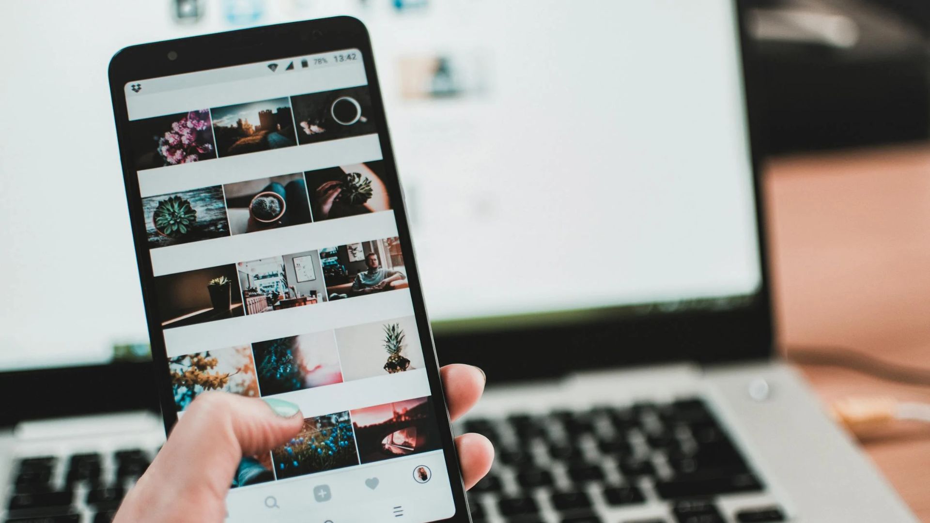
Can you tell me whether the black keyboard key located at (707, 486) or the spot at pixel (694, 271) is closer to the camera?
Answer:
The black keyboard key located at (707, 486) sits closer.
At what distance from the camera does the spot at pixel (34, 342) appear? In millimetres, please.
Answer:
It's about 432 millimetres away.
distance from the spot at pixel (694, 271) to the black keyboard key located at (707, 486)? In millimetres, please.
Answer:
My estimate is 119 millimetres.
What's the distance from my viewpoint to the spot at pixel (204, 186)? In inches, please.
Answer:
14.1 inches, roughly.
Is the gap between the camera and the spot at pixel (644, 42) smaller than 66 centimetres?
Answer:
yes
